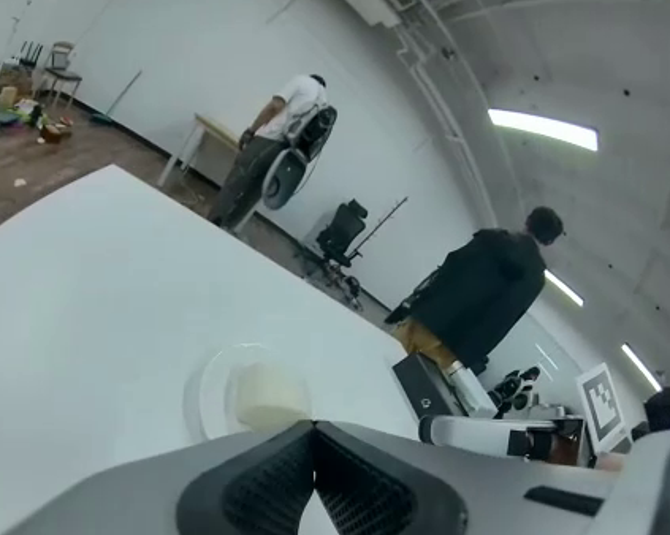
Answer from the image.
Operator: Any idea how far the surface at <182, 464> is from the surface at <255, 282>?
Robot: 1 foot
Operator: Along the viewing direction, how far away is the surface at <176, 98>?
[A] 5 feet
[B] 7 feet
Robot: [B] 7 feet
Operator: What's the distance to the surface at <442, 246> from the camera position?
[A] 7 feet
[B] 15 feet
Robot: [B] 15 feet
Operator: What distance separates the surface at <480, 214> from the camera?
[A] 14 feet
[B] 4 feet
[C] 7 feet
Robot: [A] 14 feet
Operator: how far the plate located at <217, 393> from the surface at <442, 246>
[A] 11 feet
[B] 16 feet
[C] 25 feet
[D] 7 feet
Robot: [B] 16 feet
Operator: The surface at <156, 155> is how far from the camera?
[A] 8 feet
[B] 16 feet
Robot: [A] 8 feet
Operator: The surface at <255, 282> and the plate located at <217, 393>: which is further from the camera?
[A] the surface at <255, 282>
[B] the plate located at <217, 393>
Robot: [A] the surface at <255, 282>
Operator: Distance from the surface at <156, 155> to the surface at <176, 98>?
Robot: 2 feet
